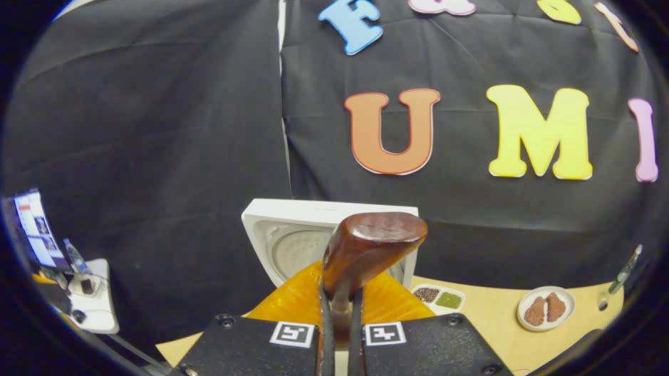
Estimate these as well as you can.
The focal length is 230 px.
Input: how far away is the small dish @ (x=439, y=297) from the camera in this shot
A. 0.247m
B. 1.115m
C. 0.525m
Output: C
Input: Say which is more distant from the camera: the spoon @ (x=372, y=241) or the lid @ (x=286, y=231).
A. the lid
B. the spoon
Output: A
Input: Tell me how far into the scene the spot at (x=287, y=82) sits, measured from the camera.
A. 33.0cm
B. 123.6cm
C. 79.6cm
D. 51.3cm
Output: C
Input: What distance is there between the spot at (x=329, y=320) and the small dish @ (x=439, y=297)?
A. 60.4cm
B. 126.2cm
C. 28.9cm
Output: A
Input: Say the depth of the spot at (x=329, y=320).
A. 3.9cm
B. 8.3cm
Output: B
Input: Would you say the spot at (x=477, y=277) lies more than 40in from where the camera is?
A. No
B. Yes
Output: A
